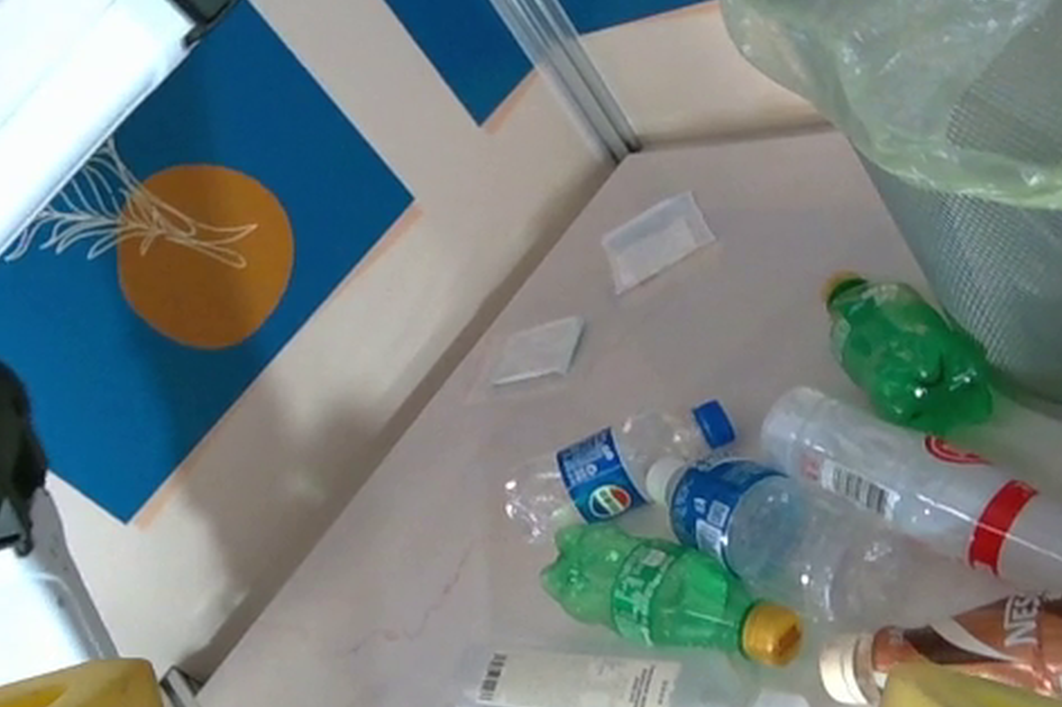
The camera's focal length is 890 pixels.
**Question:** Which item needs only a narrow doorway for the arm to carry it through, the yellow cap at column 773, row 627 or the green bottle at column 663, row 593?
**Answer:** the yellow cap

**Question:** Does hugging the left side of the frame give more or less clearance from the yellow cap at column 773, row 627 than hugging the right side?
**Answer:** more

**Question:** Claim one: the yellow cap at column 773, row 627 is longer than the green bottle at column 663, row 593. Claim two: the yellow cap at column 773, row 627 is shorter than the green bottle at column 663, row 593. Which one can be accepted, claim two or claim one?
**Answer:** claim two

